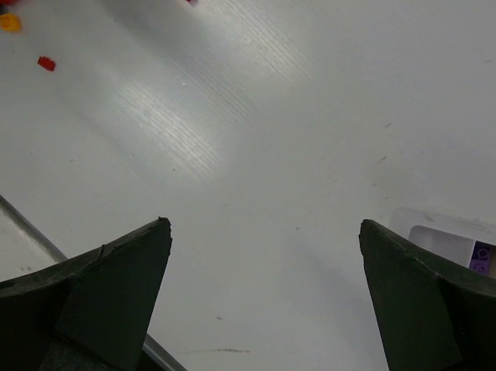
1. If the tiny red chip @ (44,61) were pushed to the left in the image, would it end up nearer the photo's centre?
[1] yes [2] no
[2] no
2. A graduated filter darkens the photo progressively toward its bottom edge. Which of the purple lego @ (481,258) or the tiny red chip @ (44,61) gets darkened more?
[1] the purple lego [2] the tiny red chip
[1] the purple lego
3. To slide the tiny red chip @ (44,61) away from the purple lego @ (481,258), which way should I push it, left or right, from the camera's view?
[1] left [2] right
[1] left
